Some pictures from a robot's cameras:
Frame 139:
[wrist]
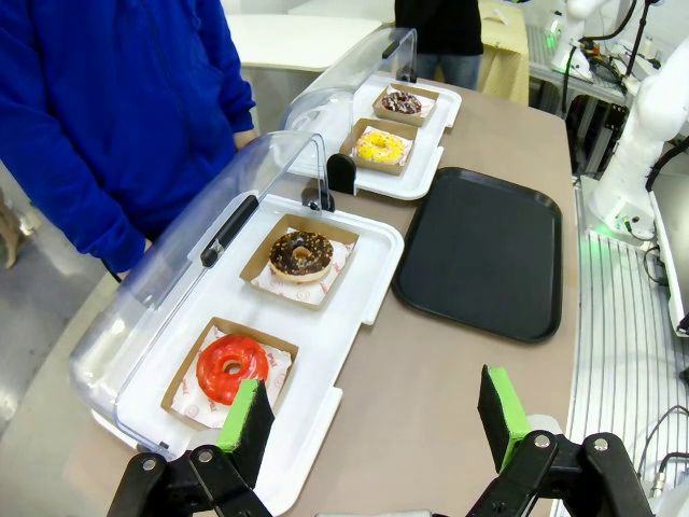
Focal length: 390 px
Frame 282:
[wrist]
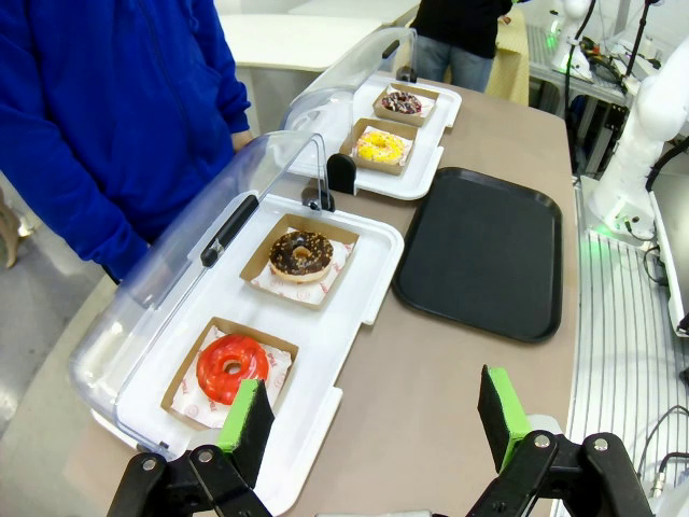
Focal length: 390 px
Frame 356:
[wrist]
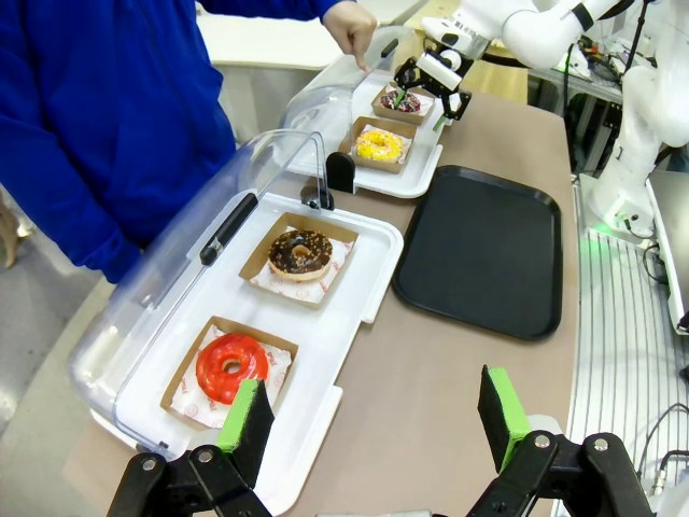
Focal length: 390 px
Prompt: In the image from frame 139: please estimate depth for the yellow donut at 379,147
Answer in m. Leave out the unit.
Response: 0.734

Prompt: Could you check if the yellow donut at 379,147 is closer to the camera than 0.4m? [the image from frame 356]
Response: no

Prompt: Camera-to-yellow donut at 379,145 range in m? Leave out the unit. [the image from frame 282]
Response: 0.740

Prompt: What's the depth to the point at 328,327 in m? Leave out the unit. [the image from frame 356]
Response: 0.520

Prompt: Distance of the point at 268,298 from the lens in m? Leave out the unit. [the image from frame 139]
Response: 0.550

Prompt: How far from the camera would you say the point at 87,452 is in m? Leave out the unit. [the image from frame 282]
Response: 0.402

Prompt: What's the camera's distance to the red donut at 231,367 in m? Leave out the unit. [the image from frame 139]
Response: 0.457

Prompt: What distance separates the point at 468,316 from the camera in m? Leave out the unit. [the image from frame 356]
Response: 0.534

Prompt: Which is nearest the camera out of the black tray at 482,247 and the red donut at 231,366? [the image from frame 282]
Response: red donut

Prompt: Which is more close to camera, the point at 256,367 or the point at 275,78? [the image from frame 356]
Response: point at 256,367

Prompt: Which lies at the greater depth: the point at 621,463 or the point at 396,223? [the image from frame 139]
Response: point at 396,223

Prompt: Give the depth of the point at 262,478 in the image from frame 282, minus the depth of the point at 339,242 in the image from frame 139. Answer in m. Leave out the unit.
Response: -0.204

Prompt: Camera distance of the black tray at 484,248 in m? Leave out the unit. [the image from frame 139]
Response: 0.618

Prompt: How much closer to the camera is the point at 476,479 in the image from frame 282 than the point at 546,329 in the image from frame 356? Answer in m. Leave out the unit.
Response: 0.119

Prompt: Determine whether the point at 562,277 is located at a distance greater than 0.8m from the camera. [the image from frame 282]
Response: no

